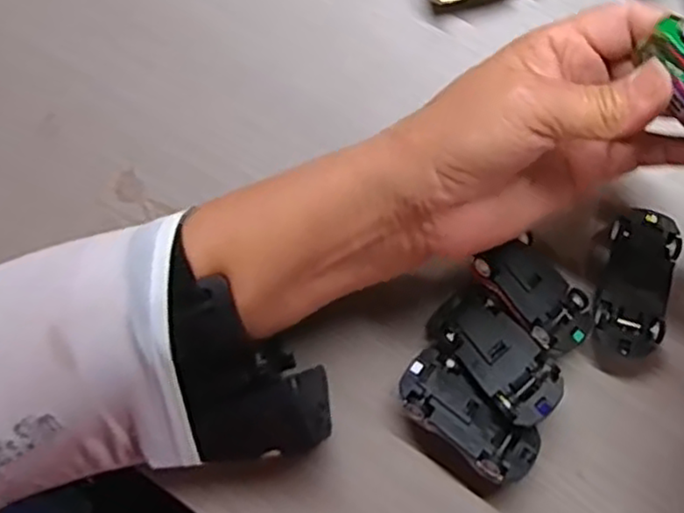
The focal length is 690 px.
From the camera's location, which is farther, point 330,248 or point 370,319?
point 370,319

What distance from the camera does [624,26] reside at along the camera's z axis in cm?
24.2

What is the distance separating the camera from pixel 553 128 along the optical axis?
0.767 feet

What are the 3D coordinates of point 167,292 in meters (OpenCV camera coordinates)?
(-0.061, 0.011, 0.284)

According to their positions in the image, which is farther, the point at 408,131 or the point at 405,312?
the point at 405,312

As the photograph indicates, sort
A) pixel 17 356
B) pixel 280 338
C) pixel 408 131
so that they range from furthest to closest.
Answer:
pixel 280 338 → pixel 17 356 → pixel 408 131

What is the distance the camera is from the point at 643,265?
30.0 centimetres

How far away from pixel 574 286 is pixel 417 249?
0.088m

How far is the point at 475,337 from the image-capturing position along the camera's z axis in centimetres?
31.4

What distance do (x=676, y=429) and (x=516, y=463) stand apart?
3.03 inches

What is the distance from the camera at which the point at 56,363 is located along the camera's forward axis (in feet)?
0.969

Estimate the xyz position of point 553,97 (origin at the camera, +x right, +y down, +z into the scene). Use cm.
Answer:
(7.5, -5.6, 23.2)

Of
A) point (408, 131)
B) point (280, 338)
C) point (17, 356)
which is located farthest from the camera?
point (280, 338)

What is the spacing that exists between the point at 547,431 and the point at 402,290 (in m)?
0.092

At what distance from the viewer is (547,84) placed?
233mm

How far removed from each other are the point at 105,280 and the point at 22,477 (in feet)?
0.292

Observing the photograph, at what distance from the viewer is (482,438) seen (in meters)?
0.304

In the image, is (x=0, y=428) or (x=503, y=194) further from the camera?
(x=0, y=428)

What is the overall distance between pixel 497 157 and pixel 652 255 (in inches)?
4.34

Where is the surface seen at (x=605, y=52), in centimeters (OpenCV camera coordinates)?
(10.3, -7.9, 24.9)

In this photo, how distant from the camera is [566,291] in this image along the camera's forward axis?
1.028 ft

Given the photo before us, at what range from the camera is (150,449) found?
1.039ft

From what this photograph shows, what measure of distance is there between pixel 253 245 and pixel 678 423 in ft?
0.665
